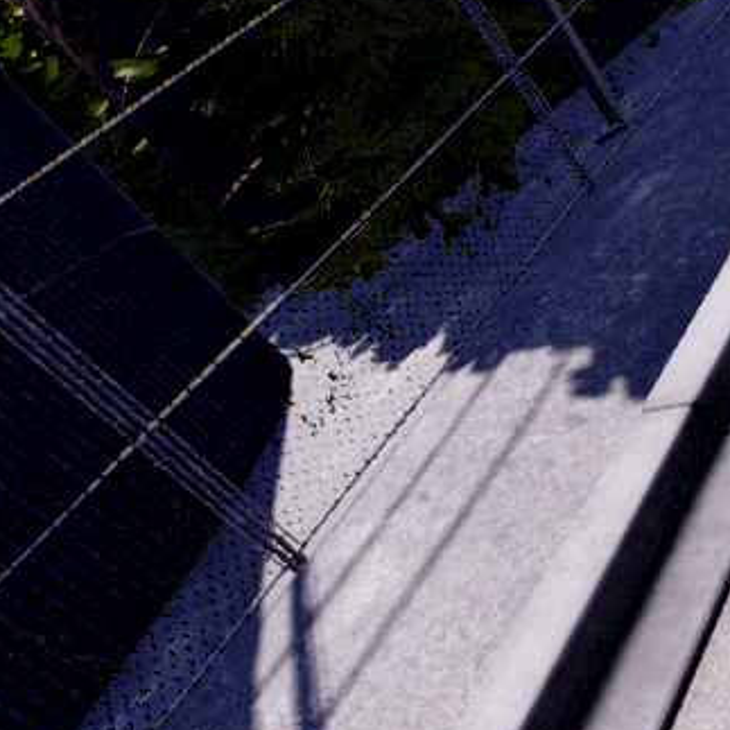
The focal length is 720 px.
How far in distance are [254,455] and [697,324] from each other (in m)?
6.72

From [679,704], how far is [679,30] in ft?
40.4

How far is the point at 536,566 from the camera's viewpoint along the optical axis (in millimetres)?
3936

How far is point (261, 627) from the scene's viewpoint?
5.33 meters

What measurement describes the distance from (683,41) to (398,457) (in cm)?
871

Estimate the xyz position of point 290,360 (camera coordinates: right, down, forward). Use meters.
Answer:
(-1.26, 0.02, 13.91)

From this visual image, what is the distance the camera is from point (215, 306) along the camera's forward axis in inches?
465

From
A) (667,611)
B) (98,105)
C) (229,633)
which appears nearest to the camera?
(667,611)

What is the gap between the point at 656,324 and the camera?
510cm

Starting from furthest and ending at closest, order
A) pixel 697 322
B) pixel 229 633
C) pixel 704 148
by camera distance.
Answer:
pixel 704 148 → pixel 229 633 → pixel 697 322

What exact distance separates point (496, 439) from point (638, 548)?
2.36m

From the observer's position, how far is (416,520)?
199 inches

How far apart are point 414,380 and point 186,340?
386 centimetres

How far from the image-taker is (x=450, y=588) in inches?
167

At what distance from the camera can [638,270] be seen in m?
5.80

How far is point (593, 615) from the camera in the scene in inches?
106

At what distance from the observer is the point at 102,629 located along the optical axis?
23.1ft

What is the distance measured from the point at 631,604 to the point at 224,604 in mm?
4284

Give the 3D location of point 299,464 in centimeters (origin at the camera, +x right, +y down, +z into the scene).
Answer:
(-66, 112, 800)

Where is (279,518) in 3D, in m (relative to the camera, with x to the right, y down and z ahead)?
(-0.78, 1.50, 7.03)

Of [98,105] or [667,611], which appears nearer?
[667,611]

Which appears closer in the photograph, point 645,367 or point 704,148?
point 645,367
